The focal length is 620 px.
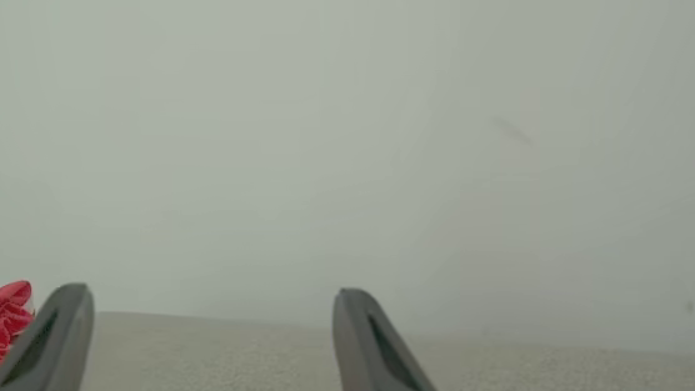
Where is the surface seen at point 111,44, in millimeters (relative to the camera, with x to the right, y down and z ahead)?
(-293, -191, 735)

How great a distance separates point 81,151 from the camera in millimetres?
824

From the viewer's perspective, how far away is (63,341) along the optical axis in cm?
8.7

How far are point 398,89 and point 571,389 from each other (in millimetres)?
350

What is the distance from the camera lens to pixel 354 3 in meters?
0.606

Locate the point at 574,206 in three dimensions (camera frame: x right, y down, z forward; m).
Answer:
(0.198, 0.011, 0.599)

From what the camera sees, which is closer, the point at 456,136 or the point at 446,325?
the point at 456,136

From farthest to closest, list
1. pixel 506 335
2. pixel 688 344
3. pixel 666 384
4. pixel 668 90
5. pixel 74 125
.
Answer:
pixel 74 125 > pixel 506 335 > pixel 688 344 > pixel 668 90 > pixel 666 384

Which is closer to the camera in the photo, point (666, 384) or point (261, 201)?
point (666, 384)

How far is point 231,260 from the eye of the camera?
0.784 meters

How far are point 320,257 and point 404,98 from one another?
0.216 m

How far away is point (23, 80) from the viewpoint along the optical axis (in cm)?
81.9

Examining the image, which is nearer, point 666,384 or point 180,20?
point 666,384

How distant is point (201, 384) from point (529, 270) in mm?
368

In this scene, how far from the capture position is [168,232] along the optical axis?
812 mm

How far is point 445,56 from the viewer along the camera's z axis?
0.593 meters

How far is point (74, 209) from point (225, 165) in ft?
1.004

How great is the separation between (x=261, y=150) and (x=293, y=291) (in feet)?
0.600

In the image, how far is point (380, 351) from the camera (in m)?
0.098

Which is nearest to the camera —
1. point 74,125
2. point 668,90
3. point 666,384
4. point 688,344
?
point 666,384

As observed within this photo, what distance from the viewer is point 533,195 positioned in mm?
609

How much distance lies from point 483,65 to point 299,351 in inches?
12.28

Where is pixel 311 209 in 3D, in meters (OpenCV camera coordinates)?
(-0.042, 0.016, 0.708)
